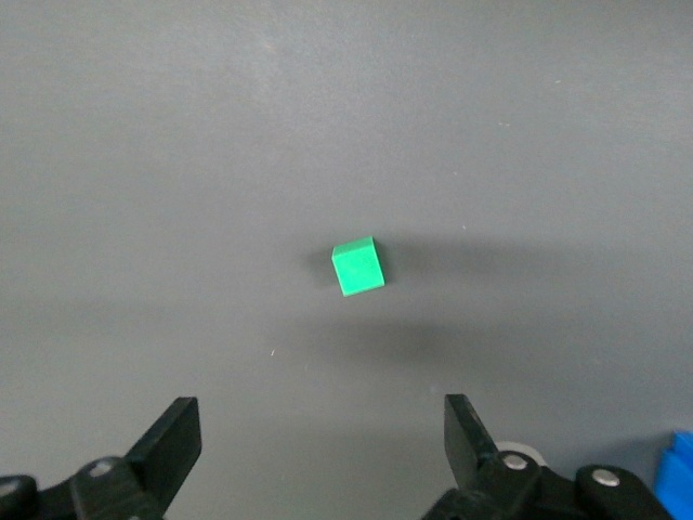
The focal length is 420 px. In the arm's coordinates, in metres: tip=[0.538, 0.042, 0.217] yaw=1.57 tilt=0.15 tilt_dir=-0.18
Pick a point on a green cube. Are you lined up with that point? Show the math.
Green cube: pixel (357, 268)
Going straight down, the gripper lands at: (343, 286)
Offset right in the picture ≈ 0.013 m
Offset up in the picture ≈ 0.015 m
Picture right, in the arm's axes = (cos(yaw), sin(yaw)) = (cos(1.57), sin(1.57)) = (0.001, 1.000)
Picture up, in the arm's axes = (-sin(yaw), cos(yaw)) = (-1.000, 0.001)
Move = offset right · picture right + offset up · picture up = 0.013 · (0.001, 1.000) + 0.015 · (-1.000, 0.001) = (-0.015, 0.013) m
New position = tip + move = (0.538, 0.042) + (-0.015, 0.013) = (0.523, 0.055) m
Distance to move = √((-0.015)² + 0.013²) = 0.01985 m
Lined up (within 0.02 m)? 0.01985 < 0.02, so yes
